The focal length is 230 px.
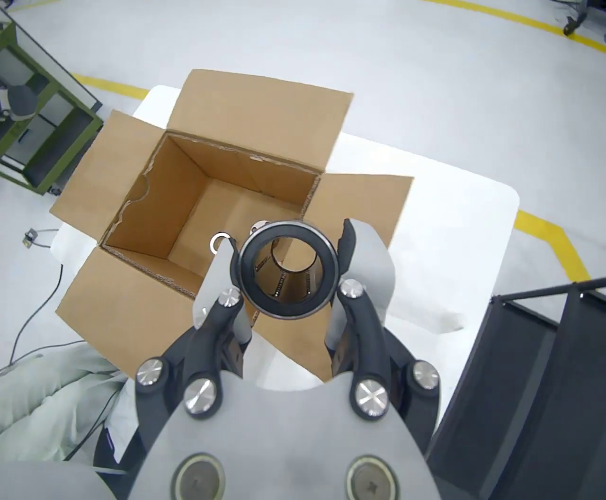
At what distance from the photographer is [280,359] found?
418mm

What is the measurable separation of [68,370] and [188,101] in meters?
0.843

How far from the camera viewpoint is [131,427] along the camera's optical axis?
64.4cm

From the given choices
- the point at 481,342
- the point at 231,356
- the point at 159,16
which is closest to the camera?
the point at 231,356

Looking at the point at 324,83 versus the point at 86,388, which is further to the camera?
the point at 324,83

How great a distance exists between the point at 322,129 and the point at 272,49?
5.619ft

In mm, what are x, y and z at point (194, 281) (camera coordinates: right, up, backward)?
(-178, -72, -400)

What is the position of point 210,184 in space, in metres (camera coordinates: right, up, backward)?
(-0.198, 0.133, -0.530)

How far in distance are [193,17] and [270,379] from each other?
275.7 cm

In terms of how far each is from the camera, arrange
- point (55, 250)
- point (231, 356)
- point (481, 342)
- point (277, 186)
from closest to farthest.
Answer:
point (231, 356), point (277, 186), point (55, 250), point (481, 342)

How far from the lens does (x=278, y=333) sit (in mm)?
263

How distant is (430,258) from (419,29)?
185.7 cm

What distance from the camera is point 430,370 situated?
65 mm

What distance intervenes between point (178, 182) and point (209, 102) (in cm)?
17.2

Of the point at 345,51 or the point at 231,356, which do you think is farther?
the point at 345,51

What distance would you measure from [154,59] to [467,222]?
7.892ft

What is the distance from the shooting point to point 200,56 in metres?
1.616

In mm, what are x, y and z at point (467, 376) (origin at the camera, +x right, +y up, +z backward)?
(651, -507, -782)

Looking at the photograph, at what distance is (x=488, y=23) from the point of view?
51.36 inches

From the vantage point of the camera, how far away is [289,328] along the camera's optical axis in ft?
0.841

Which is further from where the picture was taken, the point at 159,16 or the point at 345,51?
the point at 159,16

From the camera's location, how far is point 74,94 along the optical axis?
1.315 m

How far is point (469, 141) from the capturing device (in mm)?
1100
